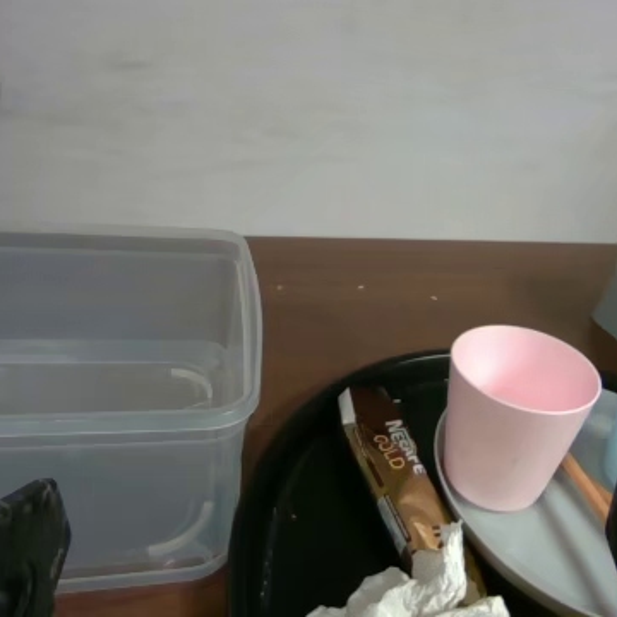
How far across, left or right, is the tissue at <419, 580> from the jaws? Say it as you would aloud.
Answer:
Right: three centimetres
How far forward of the tool tip is the tissue at <419, 580>, along the tool axis? Say it as you would aloud.
Answer:
Eight centimetres
As the gripper's camera sees it, which way, up or down, to aim at the tissue at <419, 580>?
Answer:
Down
